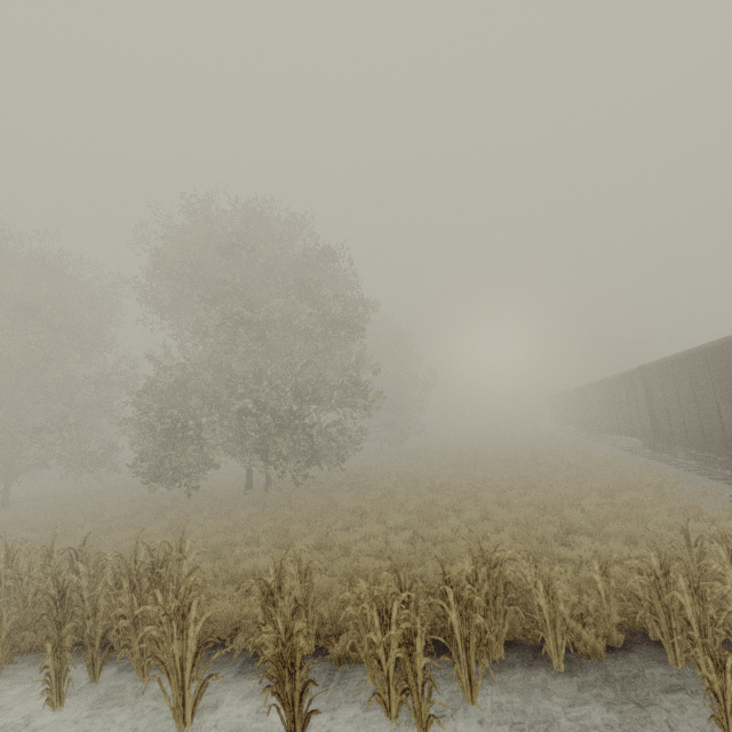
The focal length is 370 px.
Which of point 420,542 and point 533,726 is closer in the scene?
point 533,726

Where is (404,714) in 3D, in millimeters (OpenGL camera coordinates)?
(529, -4806, -5051)

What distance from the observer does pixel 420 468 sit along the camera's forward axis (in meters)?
26.9

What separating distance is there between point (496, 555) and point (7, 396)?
3351 centimetres

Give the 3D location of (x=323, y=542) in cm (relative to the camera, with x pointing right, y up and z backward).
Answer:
(-137, -564, -1169)

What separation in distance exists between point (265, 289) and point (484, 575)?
62.6ft

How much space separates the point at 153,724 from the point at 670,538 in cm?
1171

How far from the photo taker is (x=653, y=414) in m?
17.7

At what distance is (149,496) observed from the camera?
22.9m

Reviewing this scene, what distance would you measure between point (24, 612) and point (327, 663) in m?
6.86

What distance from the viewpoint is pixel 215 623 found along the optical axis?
702 cm

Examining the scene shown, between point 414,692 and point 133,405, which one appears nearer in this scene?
point 414,692

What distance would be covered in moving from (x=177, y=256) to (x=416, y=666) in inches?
781

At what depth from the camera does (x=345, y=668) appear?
6008 mm

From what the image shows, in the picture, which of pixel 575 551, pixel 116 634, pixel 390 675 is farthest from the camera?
pixel 575 551

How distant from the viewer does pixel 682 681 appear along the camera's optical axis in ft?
16.8

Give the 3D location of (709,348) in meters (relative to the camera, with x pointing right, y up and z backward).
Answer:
(11.19, 0.58, -11.91)

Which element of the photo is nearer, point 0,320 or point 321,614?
point 321,614

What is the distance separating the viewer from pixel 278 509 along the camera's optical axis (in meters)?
15.9

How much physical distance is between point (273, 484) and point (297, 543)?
44.6 ft

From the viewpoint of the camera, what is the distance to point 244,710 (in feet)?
17.6

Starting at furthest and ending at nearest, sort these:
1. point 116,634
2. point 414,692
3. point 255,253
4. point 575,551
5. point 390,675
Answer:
1. point 255,253
2. point 575,551
3. point 116,634
4. point 390,675
5. point 414,692

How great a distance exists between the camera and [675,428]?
15156 millimetres
